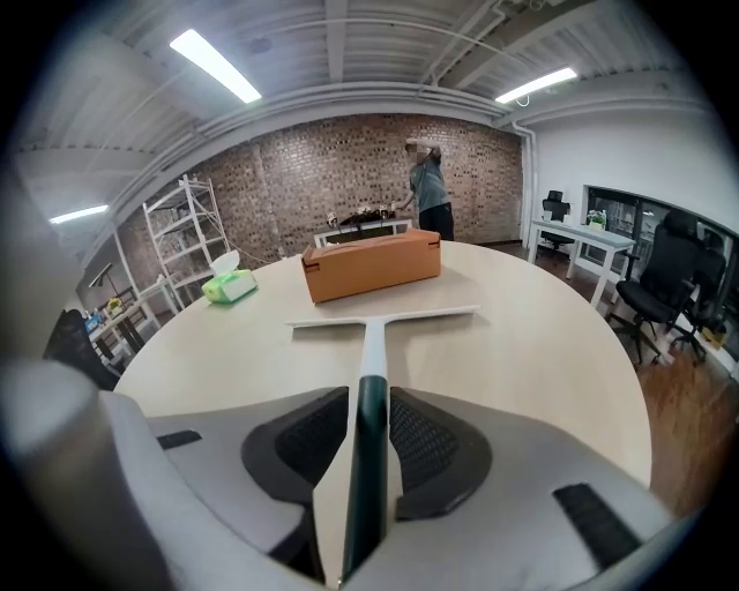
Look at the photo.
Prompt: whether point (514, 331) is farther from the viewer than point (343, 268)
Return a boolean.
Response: False

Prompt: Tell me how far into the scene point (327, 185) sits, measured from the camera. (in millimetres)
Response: Around 2241 mm

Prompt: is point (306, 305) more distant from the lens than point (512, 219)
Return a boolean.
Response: False

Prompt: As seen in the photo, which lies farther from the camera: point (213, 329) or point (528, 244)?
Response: Point (528, 244)

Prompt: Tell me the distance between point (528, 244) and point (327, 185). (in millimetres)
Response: Around 3957 mm

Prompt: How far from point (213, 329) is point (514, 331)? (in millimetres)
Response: Around 480 mm

